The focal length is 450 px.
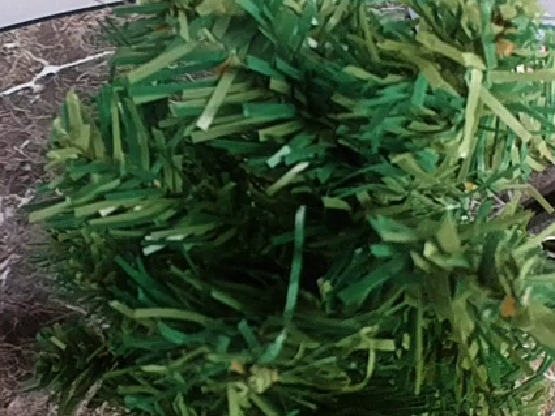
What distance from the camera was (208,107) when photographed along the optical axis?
80 millimetres

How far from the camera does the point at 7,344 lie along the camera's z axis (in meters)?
0.27

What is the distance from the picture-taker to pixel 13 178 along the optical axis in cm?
32.9

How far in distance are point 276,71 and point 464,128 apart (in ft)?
0.12

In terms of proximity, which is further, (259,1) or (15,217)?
(15,217)

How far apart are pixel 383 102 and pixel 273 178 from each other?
2.9 centimetres

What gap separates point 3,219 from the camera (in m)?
0.31

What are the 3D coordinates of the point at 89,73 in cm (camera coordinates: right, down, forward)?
(-18.5, -13.4, 40.3)

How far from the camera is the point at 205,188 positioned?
95 mm

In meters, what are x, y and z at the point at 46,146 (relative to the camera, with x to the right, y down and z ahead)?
(-0.200, -0.054, 0.351)

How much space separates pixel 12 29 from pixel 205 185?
0.46m

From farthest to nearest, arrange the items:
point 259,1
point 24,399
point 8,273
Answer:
point 8,273, point 24,399, point 259,1

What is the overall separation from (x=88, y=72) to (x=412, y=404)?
0.42m

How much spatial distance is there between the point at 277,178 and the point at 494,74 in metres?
0.05

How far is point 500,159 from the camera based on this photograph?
0.286 feet

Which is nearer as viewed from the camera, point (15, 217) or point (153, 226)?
point (153, 226)

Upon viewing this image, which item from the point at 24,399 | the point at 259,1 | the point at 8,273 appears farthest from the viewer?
the point at 8,273

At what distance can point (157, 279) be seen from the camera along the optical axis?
3.78 inches

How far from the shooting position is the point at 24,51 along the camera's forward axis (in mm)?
397

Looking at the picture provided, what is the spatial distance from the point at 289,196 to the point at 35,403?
26.6 centimetres

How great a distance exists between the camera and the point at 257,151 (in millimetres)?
89

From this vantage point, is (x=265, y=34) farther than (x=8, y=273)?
No

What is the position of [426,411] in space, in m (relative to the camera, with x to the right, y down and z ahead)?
(0.038, 0.052, 0.102)
